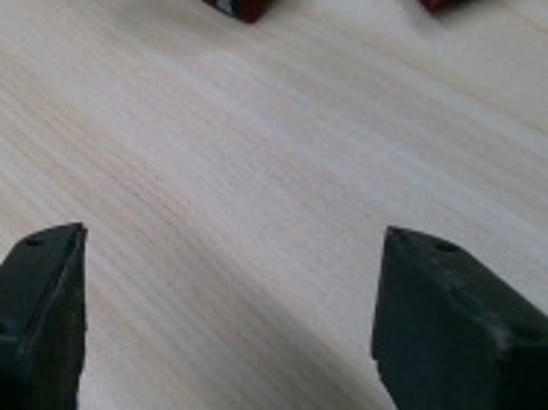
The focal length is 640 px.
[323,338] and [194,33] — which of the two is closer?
[323,338]

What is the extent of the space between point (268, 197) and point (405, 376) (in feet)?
0.221

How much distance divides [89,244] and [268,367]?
5.1cm

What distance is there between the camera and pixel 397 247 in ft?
0.308

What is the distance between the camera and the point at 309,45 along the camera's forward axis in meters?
0.165

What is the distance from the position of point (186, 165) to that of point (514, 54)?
8.2cm

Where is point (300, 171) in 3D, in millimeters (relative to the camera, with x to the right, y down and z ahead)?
(6, -8, 153)

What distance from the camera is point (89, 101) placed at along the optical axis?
0.534 feet

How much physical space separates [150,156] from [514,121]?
8.4 centimetres

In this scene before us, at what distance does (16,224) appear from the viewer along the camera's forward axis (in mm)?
151

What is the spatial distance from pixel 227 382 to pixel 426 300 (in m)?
0.063

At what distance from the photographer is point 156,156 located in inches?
6.14

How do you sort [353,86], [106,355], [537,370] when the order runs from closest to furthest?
1. [537,370]
2. [106,355]
3. [353,86]

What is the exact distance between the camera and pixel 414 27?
0.543 feet

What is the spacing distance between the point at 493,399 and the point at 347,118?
9.5 centimetres

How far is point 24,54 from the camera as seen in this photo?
0.556 ft

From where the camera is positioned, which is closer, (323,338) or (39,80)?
(323,338)

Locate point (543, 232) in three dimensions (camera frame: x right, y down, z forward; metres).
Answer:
(0.056, 0.006, 0.145)

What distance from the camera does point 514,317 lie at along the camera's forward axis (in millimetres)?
74

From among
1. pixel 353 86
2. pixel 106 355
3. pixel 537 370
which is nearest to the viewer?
pixel 537 370

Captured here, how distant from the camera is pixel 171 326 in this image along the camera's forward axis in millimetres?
140

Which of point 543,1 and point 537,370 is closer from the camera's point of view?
point 537,370

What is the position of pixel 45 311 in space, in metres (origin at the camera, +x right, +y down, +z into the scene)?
(-0.027, 0.013, 0.072)
